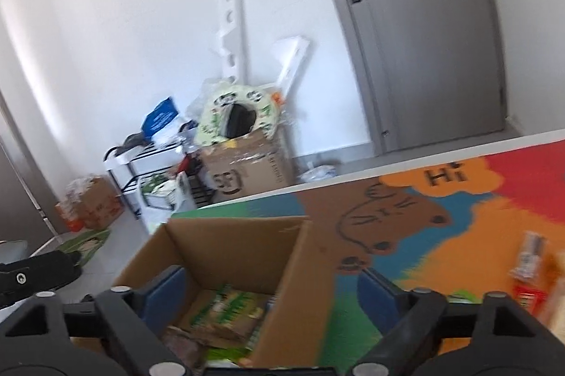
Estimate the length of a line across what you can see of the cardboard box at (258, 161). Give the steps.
Physical size ~ 42.1 cm
Edge pixels: (209, 174), (287, 154)
Apparent size = sqrt((287 - 209)**2 + (174 - 154)**2) = 81 px
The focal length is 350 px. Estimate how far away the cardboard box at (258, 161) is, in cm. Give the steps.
Distance from the camera = focal length * physical size / apparent size = 350 * 42.1 / 81 = 181.9 cm
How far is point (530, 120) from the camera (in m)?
1.341
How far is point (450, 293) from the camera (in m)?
0.269
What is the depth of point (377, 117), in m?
1.823
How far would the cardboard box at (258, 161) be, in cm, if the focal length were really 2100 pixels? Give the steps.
Distance from the camera = focal length * physical size / apparent size = 2100 * 42.1 / 81 = 1091.5 cm
